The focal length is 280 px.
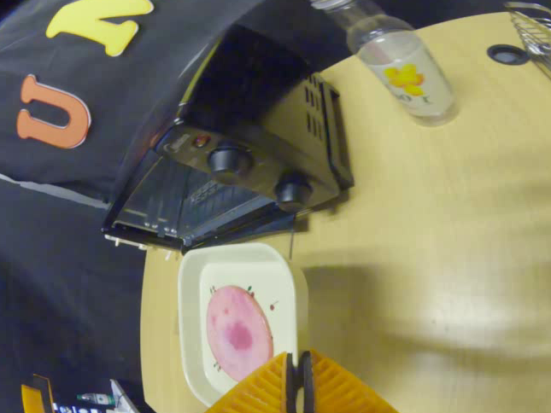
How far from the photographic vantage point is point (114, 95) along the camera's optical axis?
0.536m

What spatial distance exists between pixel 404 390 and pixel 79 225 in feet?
3.669

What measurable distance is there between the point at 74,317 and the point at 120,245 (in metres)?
0.429

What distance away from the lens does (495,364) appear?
125 mm

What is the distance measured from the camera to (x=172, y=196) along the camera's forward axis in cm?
50.3

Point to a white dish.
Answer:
[277, 271]

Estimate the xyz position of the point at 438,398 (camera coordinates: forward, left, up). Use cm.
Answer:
(14.3, -13.4, -17.5)

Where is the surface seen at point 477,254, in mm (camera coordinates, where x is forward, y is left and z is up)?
(178, -164, -38)

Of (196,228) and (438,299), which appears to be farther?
(196,228)

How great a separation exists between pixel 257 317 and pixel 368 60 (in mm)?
251

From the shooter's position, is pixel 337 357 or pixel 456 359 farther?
pixel 337 357

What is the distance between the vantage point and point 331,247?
0.980 feet

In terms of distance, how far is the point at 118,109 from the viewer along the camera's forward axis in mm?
572

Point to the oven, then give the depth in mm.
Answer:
[233, 165], 213 mm

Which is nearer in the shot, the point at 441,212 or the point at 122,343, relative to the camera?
the point at 441,212

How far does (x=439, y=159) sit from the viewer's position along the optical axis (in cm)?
23.6

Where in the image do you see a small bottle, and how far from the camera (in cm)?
(395, 61), 18.4 cm

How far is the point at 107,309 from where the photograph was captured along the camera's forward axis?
96.7 centimetres

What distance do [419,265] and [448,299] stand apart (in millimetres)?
43

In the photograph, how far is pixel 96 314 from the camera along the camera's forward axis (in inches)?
36.77
